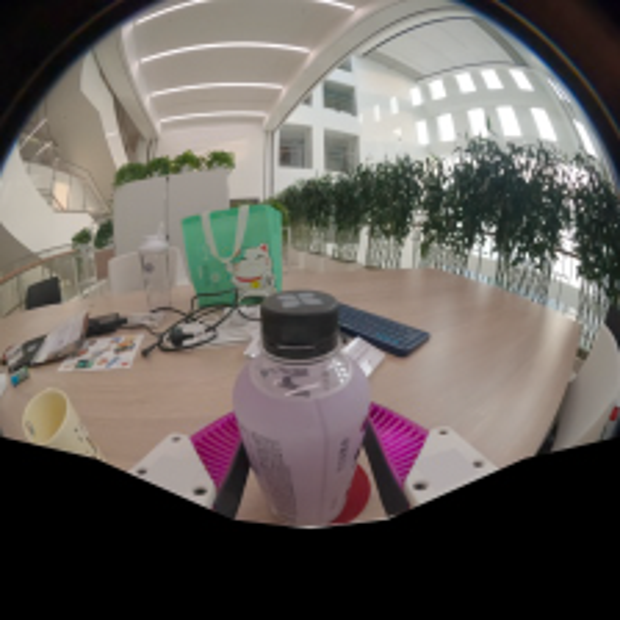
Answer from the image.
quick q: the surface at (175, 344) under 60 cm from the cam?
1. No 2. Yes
2
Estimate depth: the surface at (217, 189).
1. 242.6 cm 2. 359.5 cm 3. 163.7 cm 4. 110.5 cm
1
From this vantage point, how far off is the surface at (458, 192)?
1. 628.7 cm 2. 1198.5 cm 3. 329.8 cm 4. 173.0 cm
4
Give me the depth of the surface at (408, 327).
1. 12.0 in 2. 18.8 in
2
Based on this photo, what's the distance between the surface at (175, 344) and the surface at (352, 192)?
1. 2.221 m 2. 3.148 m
2
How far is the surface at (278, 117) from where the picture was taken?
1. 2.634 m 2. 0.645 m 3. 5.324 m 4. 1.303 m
3
